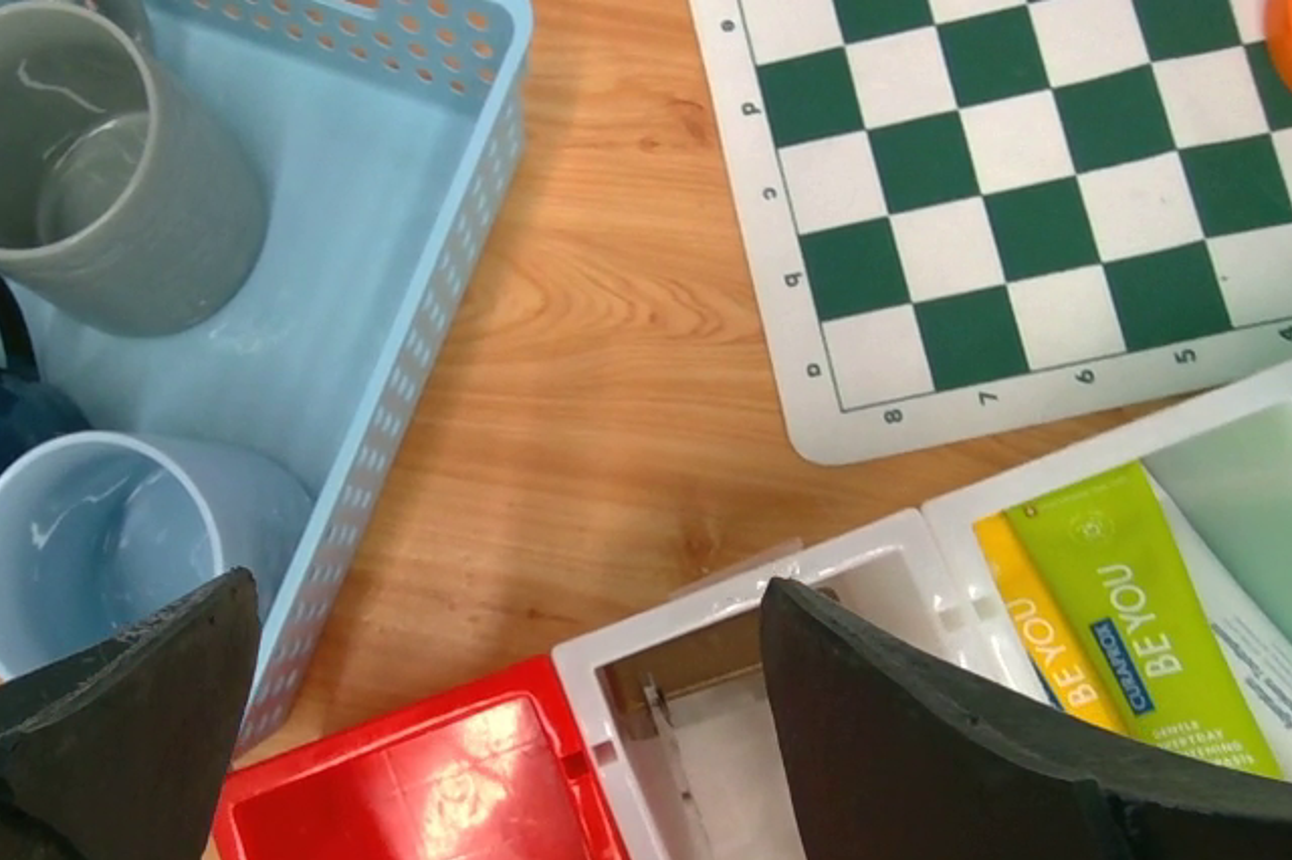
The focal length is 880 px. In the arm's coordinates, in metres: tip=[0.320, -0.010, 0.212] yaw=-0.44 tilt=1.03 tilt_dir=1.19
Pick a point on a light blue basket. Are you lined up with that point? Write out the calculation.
Light blue basket: pixel (360, 91)
Where the gripper would land if lowered straight down: (562, 606)
Offset right in the picture ~ -0.086 m
Offset up in the picture ~ 0.215 m
Picture right, in the arm's axes = (cos(yaw), sin(yaw)) = (cos(-0.44), sin(-0.44)) = (0.905, -0.426)
Picture up, in the arm's axes = (-sin(yaw), cos(yaw)) = (0.426, 0.905)
Move = offset right * picture right + offset up * picture up = -0.086 * (0.905, -0.426) + 0.215 * (0.426, 0.905) = (0.014, 0.231) m
Goal = tip + move = (0.320, -0.010) + (0.014, 0.231) = (0.334, 0.221) m
Length of the move = sqrt(0.014**2 + 0.231**2) = 0.231 m
Lined up (within 0.02 m)? 0.231 >= 0.02, so no
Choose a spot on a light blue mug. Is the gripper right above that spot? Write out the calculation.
Light blue mug: pixel (124, 515)
Where the gripper would land if lowered straight down: (562, 606)
Offset right in the picture ~ -0.174 m
Offset up in the picture ~ 0.033 m
Picture right, in the arm's axes = (cos(yaw), sin(yaw)) = (cos(-0.44), sin(-0.44)) = (0.905, -0.426)
Picture up, in the arm's axes = (-sin(yaw), cos(yaw)) = (0.426, 0.905)
Move = offset right * picture right + offset up * picture up = -0.174 * (0.905, -0.426) + 0.033 * (0.426, 0.905) = (-0.143, 0.104) m
Goal = tip + move = (0.320, -0.010) + (-0.143, 0.104) = (0.177, 0.094) m
Length of the move = sqrt((-0.143)**2 + 0.104**2) = 0.177 m
Lined up (within 0.02 m)? 0.177 >= 0.02, so no
